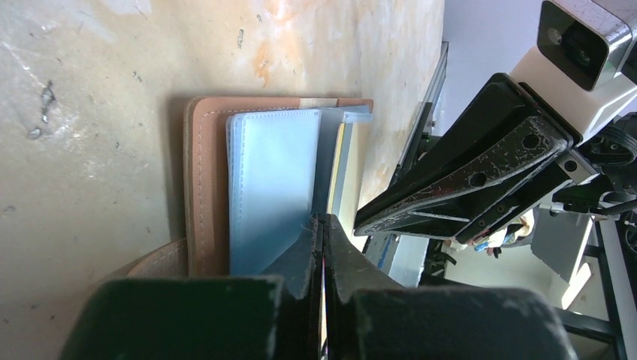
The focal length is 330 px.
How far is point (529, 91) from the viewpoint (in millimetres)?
187

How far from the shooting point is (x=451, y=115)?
75.8 centimetres

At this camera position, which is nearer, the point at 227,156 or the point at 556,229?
the point at 227,156

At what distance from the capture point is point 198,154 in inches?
3.47

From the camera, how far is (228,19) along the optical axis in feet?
0.329

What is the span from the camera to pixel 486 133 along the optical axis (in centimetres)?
18.5

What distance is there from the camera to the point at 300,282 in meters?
0.075

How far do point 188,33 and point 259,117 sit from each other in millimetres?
29

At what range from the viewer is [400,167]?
398 mm

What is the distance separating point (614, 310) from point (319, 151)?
5158 millimetres

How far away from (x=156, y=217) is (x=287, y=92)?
2.97 inches

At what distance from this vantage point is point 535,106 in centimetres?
17.7

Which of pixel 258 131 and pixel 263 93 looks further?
pixel 263 93

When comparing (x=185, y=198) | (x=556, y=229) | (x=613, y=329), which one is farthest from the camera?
(x=613, y=329)

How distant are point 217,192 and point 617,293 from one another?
5286 millimetres

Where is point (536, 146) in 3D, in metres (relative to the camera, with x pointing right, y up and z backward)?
(0.112, 0.018, -0.169)

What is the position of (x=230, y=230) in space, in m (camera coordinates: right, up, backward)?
(-0.029, -0.016, -0.100)

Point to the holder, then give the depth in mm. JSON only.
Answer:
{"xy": [204, 179], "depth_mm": 91}
